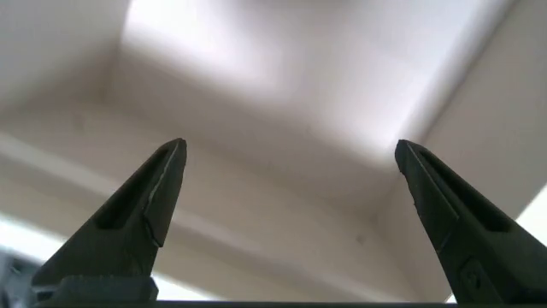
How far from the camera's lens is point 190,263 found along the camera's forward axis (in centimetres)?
16.5

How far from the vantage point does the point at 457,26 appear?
26.9 cm

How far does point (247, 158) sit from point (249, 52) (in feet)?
0.358

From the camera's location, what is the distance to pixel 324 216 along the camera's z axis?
0.916 feet

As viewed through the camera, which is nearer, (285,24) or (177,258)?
(177,258)

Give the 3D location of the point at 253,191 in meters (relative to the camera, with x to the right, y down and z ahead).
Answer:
(-0.018, 0.036, 0.266)

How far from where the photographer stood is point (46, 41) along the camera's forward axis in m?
0.187

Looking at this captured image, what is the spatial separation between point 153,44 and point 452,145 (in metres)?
0.287

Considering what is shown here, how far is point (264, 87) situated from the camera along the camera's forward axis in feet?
0.932

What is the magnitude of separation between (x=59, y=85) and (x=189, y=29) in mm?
119

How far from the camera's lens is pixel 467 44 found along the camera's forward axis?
0.869ft

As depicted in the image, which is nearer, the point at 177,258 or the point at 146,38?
the point at 177,258

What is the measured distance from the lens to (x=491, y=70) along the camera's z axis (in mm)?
228

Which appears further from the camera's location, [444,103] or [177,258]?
[444,103]

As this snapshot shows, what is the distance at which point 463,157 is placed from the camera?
21.9cm

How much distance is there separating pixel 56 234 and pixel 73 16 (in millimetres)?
156

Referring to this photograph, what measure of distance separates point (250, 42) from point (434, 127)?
0.642 feet

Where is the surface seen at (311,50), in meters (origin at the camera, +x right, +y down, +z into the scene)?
(0.038, -0.100, 0.274)

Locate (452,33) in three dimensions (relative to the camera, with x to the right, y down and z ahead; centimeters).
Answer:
(17.6, -11.7, 27.1)

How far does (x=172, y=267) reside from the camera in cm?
15.7
